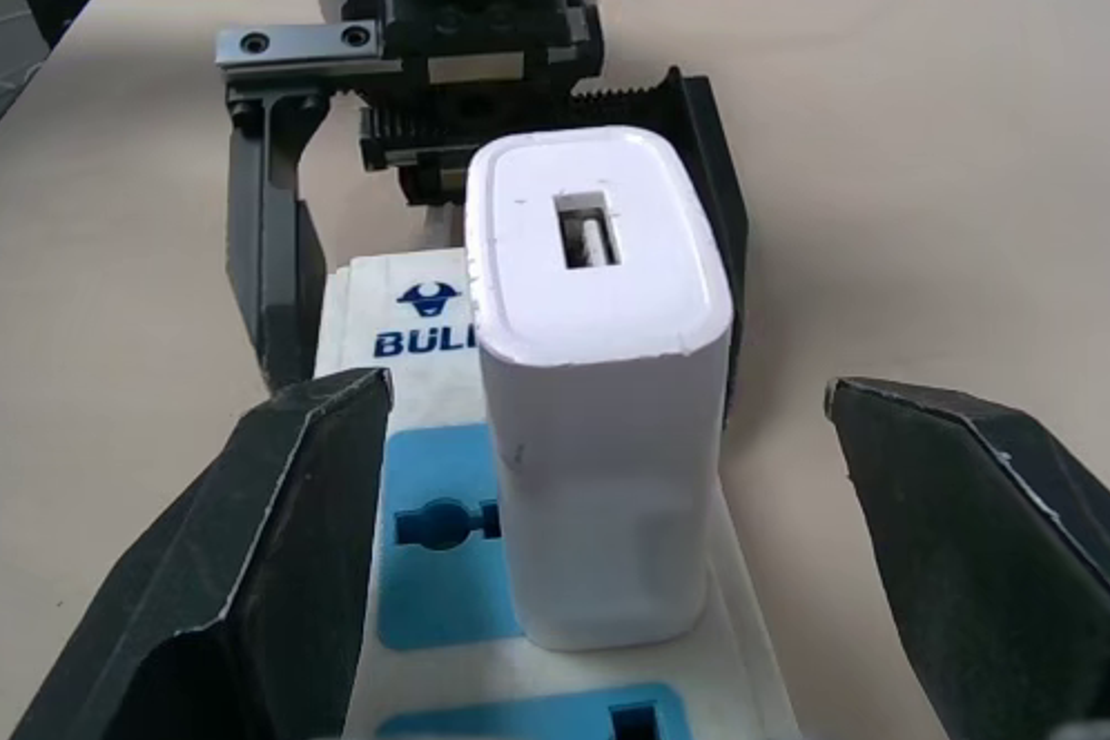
Q: Measure the white charger for me, longest side. (Unit: cm) Just the number.
A: 6.3
Q: How much is the width of the white charger? (Unit: cm) Just the number.
A: 2.3
Q: Give the depth of the white charger relative to the camera. (Unit: cm) Just the number.
A: 8.3
